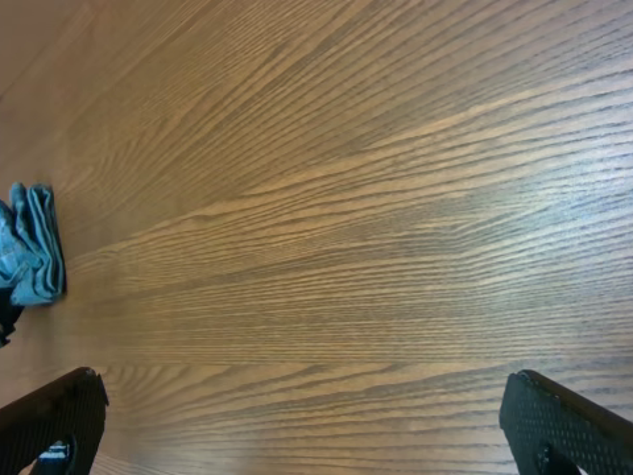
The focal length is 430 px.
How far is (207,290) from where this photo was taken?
1.464ft

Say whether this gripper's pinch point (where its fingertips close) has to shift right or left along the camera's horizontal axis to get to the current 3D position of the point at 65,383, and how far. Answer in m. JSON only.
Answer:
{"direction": "left", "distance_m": 0.045}

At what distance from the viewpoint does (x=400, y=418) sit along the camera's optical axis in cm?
31.3

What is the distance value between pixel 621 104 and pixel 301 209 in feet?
0.75

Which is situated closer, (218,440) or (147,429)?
(218,440)

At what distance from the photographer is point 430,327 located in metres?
0.30

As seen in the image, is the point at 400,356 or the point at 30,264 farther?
the point at 30,264

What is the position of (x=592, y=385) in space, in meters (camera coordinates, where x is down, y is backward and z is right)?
(0.083, -0.242, 0.154)

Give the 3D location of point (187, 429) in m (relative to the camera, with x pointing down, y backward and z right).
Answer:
(0.212, -0.466, -0.142)

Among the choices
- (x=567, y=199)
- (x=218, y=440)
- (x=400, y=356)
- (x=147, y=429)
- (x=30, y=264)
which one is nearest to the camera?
(x=567, y=199)

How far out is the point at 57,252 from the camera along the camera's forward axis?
0.67m

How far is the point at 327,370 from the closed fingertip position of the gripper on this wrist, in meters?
0.27

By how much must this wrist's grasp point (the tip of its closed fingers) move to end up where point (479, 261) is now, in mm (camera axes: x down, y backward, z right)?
(-19, -185, 108)

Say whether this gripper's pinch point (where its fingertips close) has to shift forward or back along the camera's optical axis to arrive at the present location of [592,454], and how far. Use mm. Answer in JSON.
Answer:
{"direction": "back", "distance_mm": 26}

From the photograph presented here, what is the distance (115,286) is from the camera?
1.852 feet

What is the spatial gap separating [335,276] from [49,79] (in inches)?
25.85

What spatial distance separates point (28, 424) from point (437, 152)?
27.8 centimetres

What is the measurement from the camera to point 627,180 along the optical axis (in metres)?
0.23

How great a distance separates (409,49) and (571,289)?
19.3cm

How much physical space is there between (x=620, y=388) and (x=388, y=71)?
24.8cm

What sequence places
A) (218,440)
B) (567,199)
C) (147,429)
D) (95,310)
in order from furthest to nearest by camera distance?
(95,310) > (147,429) > (218,440) > (567,199)

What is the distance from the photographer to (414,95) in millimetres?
307

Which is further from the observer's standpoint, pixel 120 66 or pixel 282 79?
pixel 120 66

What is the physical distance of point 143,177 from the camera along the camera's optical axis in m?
0.52

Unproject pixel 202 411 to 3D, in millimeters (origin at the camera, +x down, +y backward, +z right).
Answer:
(185, -452, -122)

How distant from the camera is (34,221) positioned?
66.4cm

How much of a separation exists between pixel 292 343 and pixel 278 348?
0.02 m
